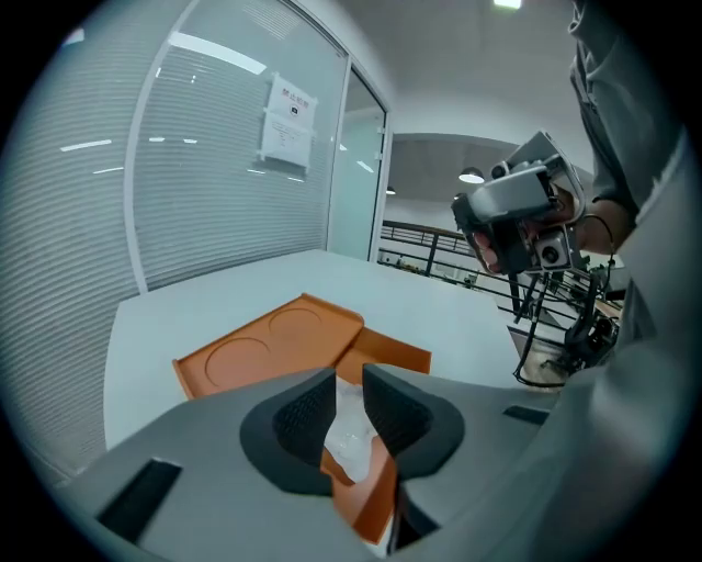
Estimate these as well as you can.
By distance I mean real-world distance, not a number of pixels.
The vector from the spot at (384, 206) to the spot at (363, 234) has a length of 48.4 cm.
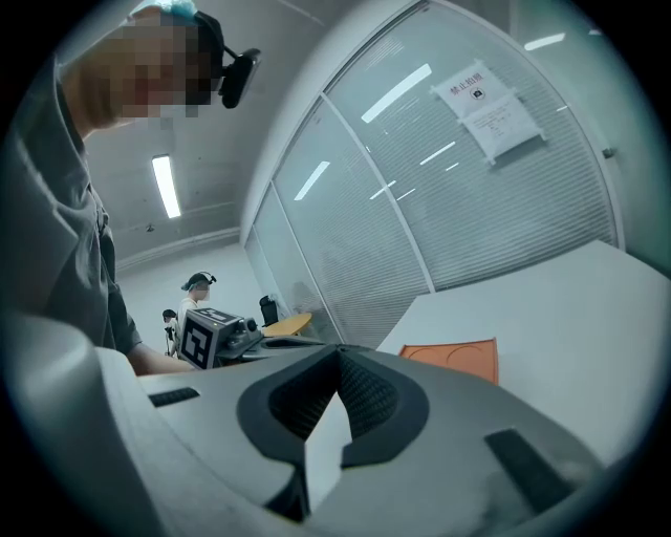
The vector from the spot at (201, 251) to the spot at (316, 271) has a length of 318.9 cm.
